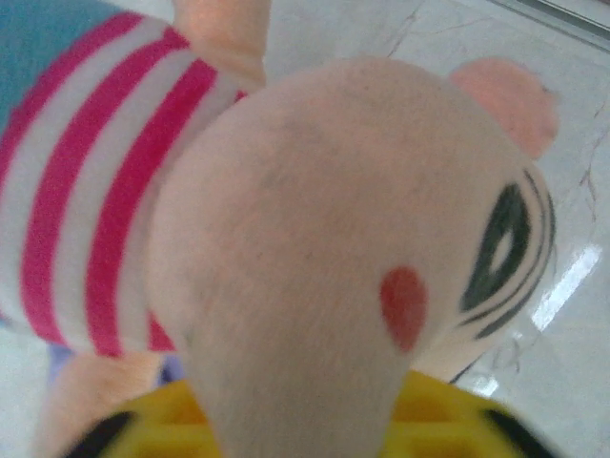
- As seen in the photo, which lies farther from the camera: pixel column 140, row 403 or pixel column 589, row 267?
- Pixel column 589, row 267
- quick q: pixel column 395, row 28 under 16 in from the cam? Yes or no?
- Yes
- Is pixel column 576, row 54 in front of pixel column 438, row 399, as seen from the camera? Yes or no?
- No
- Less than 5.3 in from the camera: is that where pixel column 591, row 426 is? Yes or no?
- No
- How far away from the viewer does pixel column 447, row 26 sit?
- Approximately 6.5 in
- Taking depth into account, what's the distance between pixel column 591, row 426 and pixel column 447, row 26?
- Approximately 8.2 in
